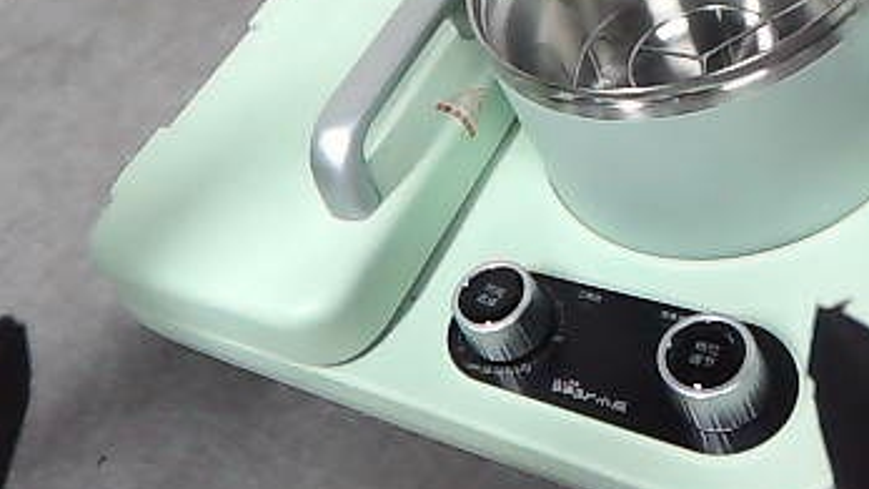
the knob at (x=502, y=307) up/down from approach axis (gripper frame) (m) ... down: 0.161
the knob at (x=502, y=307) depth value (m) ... 0.424
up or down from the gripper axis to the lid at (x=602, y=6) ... down
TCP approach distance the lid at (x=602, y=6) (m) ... 0.337
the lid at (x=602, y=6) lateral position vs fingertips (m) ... right: 0.075
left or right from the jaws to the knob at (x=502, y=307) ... right
